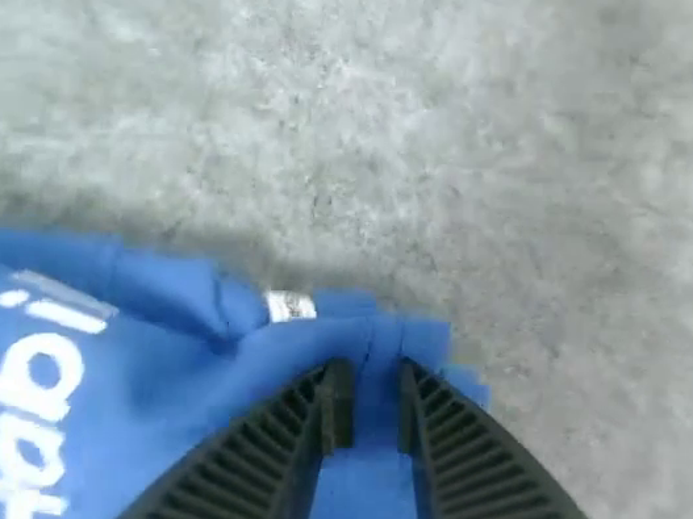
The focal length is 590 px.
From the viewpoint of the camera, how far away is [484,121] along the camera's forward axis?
15.4 cm

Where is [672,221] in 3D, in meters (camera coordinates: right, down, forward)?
(0.091, -0.011, 0.161)

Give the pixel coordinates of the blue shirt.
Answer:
[153, 386]

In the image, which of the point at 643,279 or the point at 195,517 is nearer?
the point at 195,517

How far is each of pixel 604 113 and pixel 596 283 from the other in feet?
0.151

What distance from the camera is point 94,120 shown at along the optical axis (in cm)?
14.2

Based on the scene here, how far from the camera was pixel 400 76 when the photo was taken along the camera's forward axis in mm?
151

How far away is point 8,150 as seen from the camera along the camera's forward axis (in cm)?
14.0

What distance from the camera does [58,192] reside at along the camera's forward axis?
0.463 feet

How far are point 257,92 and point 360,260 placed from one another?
0.048 meters

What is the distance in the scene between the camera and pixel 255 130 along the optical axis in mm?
147

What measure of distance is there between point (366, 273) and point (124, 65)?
0.244 feet

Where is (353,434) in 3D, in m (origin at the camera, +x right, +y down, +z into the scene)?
(0.001, 0.037, 0.125)

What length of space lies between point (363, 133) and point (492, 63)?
39mm

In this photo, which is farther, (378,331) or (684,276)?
(684,276)

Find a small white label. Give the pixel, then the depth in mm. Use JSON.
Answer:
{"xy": [289, 308], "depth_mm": 133}

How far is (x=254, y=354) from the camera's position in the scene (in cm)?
12.9

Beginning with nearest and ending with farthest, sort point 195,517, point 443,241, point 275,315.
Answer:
1. point 195,517
2. point 275,315
3. point 443,241

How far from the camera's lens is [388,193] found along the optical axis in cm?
15.1
